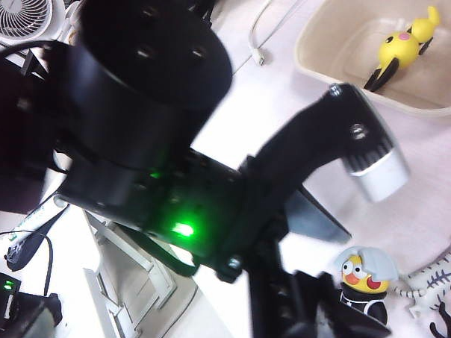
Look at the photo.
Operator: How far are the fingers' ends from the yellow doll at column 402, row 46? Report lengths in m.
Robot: I'd put it at 0.288 meters.
